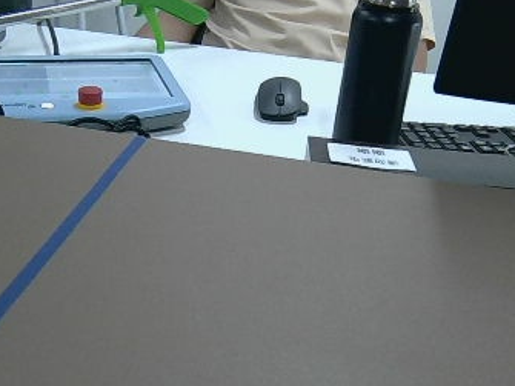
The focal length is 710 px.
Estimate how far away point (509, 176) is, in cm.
66.0
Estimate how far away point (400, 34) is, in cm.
69.3
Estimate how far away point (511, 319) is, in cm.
40.0
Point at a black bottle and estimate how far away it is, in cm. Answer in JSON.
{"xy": [386, 25], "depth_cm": 69.0}
